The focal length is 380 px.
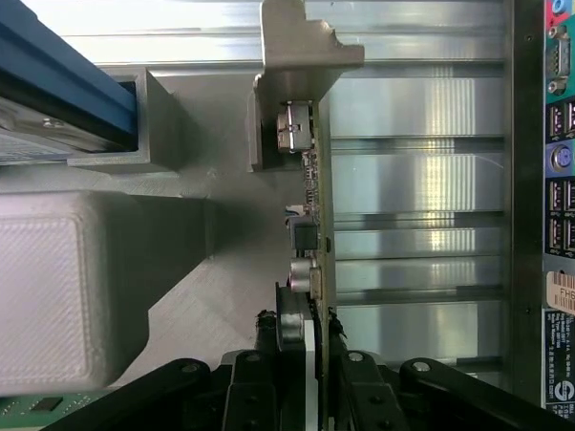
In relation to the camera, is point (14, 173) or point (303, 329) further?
point (14, 173)

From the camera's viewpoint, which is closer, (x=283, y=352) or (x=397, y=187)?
(x=283, y=352)

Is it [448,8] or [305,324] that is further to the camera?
[448,8]

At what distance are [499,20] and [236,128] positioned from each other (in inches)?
5.82

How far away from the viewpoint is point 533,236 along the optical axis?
0.607 feet

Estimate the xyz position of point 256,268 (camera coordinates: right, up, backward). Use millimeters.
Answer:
(-16, -27, -193)

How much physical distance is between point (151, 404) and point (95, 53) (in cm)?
17.8

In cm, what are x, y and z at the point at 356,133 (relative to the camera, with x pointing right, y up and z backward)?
(3.6, 4.3, -19.6)

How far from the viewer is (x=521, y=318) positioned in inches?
7.43

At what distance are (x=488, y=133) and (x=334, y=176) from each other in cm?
8.4

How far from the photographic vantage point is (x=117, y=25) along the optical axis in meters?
0.190

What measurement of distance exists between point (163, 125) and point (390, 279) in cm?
13.6

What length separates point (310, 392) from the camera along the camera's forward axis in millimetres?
114

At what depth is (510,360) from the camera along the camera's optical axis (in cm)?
19.4

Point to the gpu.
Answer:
[318,220]

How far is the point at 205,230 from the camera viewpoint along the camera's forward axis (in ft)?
0.622

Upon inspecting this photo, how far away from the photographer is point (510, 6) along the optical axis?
0.184 metres

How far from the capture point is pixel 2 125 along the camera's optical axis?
3.94 inches
